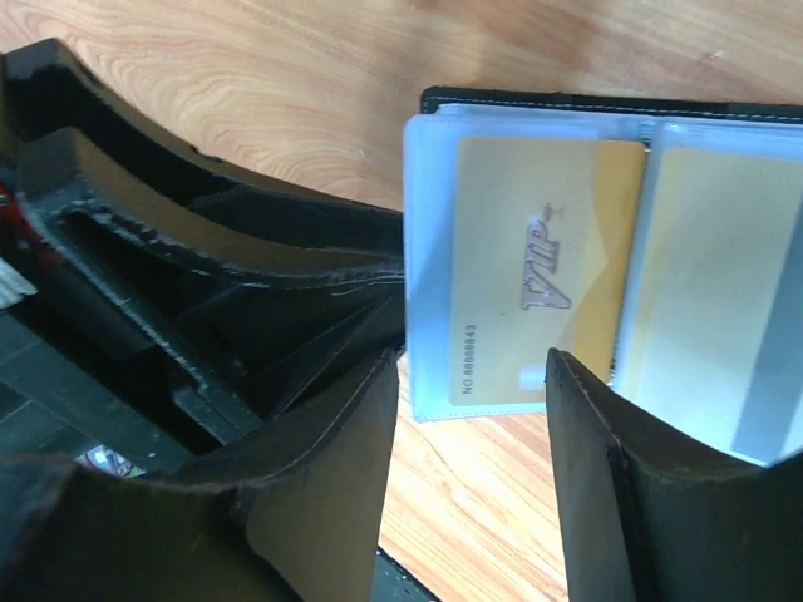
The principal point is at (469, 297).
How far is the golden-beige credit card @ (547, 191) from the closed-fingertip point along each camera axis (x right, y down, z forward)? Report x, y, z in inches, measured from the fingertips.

1.1, -1.9, 0.0

